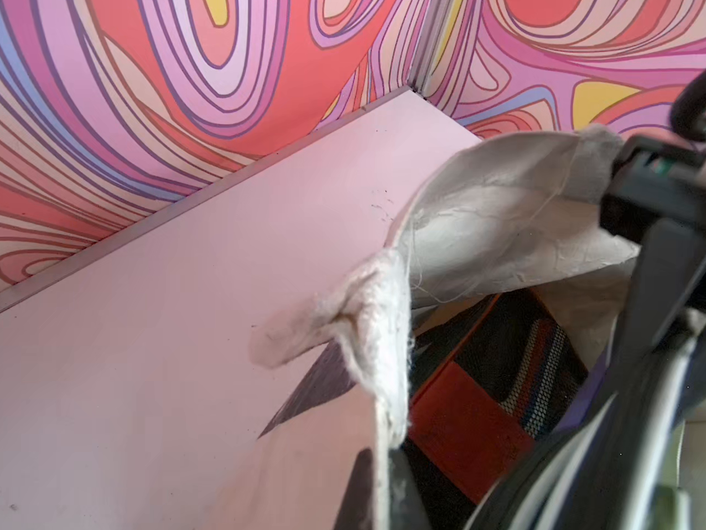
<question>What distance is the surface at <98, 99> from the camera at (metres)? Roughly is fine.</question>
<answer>0.38</answer>
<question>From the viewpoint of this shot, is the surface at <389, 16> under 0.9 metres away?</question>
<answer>Yes.</answer>
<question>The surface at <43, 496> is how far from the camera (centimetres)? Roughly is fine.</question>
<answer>32</answer>
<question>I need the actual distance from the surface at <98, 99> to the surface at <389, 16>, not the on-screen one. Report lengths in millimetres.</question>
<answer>481</answer>
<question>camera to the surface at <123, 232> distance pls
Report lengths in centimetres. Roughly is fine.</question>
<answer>48</answer>
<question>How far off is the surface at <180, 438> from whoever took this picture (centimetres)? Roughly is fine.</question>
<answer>35</answer>
